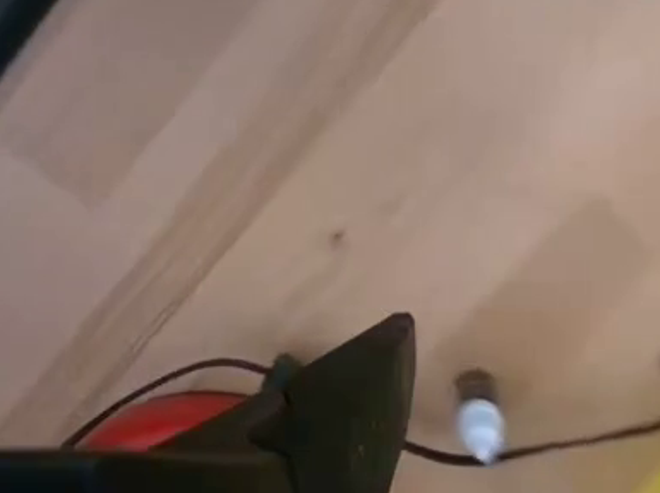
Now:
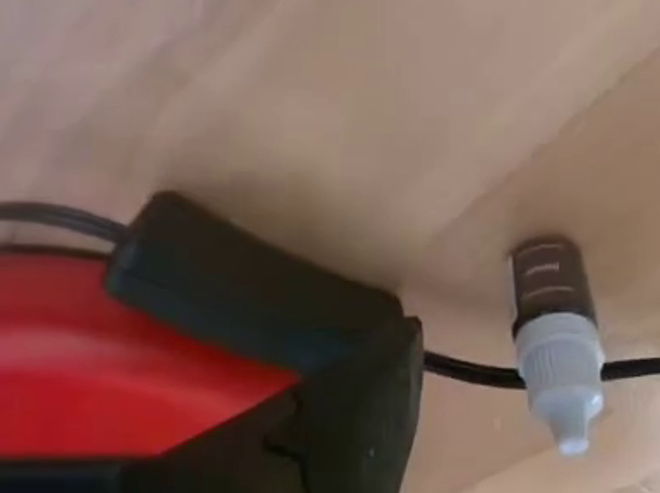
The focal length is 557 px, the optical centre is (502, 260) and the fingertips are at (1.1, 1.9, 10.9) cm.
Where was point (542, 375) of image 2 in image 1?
[470, 425]
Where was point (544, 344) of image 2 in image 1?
[471, 412]
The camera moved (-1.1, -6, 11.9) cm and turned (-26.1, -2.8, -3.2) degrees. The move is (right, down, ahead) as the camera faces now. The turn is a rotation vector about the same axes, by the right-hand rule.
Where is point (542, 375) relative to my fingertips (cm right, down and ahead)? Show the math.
Same point in image 1: (470, 425)
Lens distortion: small
Corrected for the turn = (470, 425) rotated by (26.1, 2.8, 3.2) degrees = (496, 165)
Parallax in y = 165 - 375 = -210 px
Pixels from centre = 165 - 260 = -95 px
Depth = (focal length * move down - pixels from centre * move ahead) / parallax = (557 * (-6) - (-95) * 11.9) / (-210) = (-3342 - (-1130.5)) / (-210) = -2211.5 / (-210) = 10.5 cm
Right of the camera = (x - centre x) * depth / focal length = (542 - 502) * 10.5 / 557 = 0.8 cm
Down from the camera = (y - centre y) * depth / focal length = (375 - 260) * 10.5 / 557 = 2.2 cm
From the fingertips = (right, down, depth) - fingertips = (0.8, 2.2, 10.5) - (1.1, 1.9, 10.9) = (-0.3, 0.3, -0.4) cm
Between the fingers? yes
